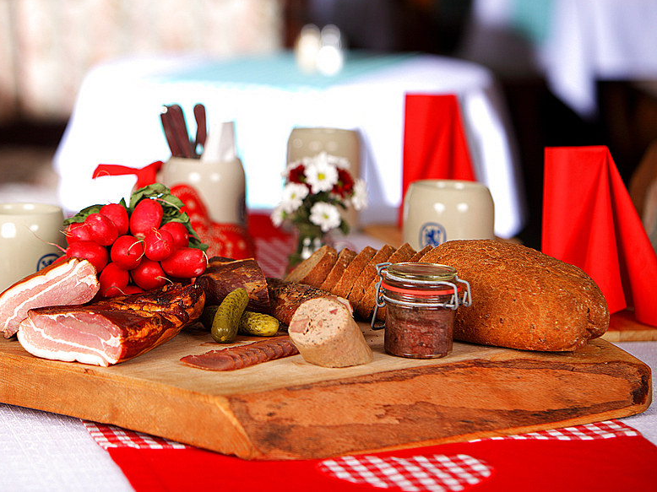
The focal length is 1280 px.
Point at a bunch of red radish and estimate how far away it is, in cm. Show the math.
Position in the image: (134, 247)
Edge pixels: (65, 235), (207, 262)
Apparent size = √((207 − 65)² + (262 − 235)²) = 145 px
Real size ≈ 14.6 cm
Depth = focal length × real size / apparent size = 1280 × 14.6 / 145 = 128.9 cm
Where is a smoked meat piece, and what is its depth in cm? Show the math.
Position in the image: (111, 326)
Edge pixels: (21, 344), (202, 307)
Apparent size = √((202 − 21)² + (344 − 307)²) = 185 px
Real size ≈ 17.1 cm
Depth = focal length × real size / apparent size = 1280 × 17.1 / 185 = 118.3 cm
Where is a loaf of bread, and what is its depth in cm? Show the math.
Position in the image: (523, 297)
Edge pixels: (425, 256), (605, 329)
Apparent size = √((605 − 425)² + (329 − 256)²) = 194 px
Real size ≈ 18.9 cm
Depth = focal length × real size / apparent size = 1280 × 18.9 / 194 = 124.7 cm
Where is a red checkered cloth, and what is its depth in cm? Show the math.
Position in the image: (572, 432)
Edge pixels: (91, 436), (636, 432)
Apparent size = √((636 − 91)² + (436 − 432)²) = 545 px
Real size ≈ 49.7 cm
Depth = focal length × real size / apparent size = 1280 × 49.7 / 545 = 116.7 cm
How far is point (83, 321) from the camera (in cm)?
117.6
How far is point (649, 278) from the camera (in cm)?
147.8
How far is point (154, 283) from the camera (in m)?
1.300
